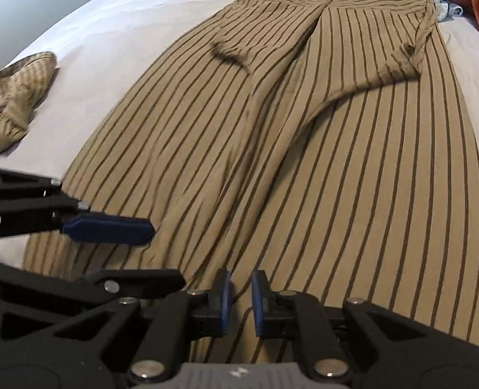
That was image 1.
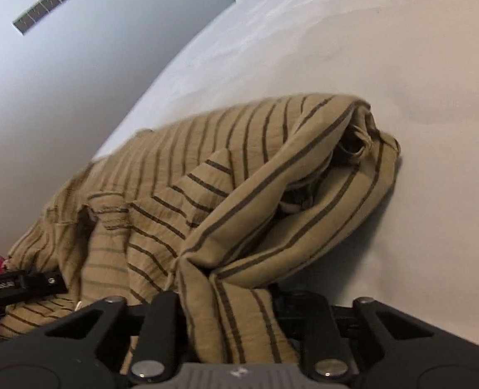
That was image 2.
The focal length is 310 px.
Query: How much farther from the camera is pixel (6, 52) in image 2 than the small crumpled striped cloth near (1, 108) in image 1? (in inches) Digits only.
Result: 26.3
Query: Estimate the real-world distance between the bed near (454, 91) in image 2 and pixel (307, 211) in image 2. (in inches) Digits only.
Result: 6.4
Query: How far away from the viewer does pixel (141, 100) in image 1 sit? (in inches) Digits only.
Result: 10.7
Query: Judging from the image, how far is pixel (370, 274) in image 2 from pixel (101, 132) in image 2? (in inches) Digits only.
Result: 58.0
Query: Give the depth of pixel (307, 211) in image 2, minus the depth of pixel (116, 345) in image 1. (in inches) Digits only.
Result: 2.2
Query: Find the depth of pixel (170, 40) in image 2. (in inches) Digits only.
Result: 60.5
